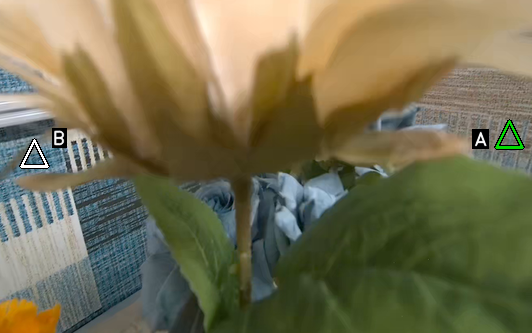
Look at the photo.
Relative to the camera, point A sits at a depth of 507 millimetres.
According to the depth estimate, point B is 396 millimetres from the camera.
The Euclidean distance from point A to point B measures 789 millimetres.
